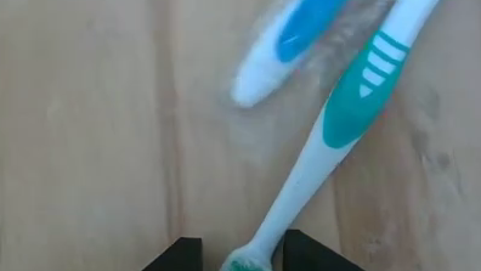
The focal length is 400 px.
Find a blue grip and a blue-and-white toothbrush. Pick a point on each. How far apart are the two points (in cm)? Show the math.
Blue grip: at (320, 6), depth ≈ 9.8 cm
Blue-and-white toothbrush: at (298, 26), depth ≈ 9.9 cm
Offset across the image ≈ 0.7 cm
Depth offset = 9.9 - 9.8 = 0.1 cm
Straight-line distance = √(offset across the image² + depth offset²) = √(0.7² + 0.1²) = 0.7 cm
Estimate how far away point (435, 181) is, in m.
0.10
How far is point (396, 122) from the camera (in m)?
0.11
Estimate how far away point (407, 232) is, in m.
0.10
